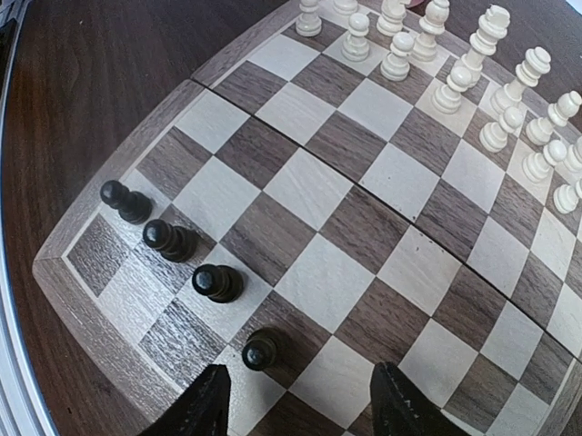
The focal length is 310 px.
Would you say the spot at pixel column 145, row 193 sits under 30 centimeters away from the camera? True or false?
true
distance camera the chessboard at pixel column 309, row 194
Roughly 13.4 centimeters from the viewpoint.
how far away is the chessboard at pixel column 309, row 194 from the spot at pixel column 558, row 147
Approximately 12.9 centimeters.
